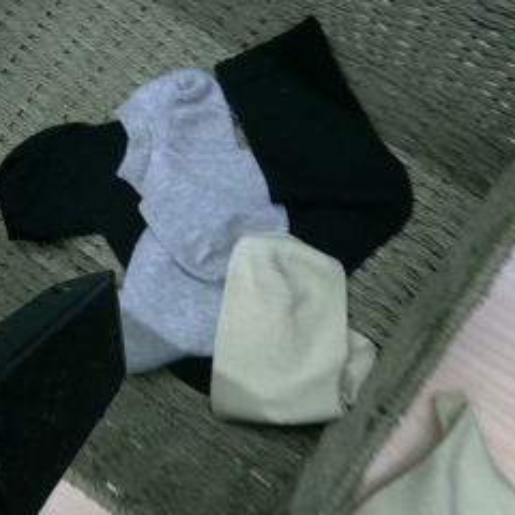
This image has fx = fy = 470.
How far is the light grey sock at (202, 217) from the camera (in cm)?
28.9
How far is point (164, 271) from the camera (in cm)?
26.4
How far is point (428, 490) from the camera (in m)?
0.27
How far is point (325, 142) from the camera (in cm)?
28.9
